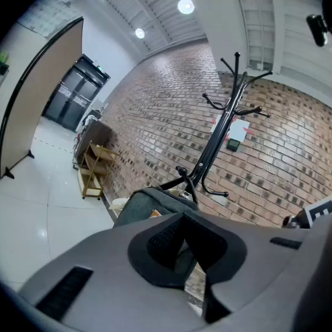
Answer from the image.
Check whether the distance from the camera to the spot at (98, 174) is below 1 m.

no

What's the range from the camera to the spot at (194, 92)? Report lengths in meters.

Approximately 0.979 m.

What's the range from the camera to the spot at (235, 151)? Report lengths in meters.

Looks like 0.610 m.

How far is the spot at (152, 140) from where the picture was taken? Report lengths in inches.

It's roughly 43.8 in from the lens.

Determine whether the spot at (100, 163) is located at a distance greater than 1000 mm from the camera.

yes

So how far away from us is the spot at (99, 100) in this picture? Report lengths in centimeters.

I'd say 329.5 cm.

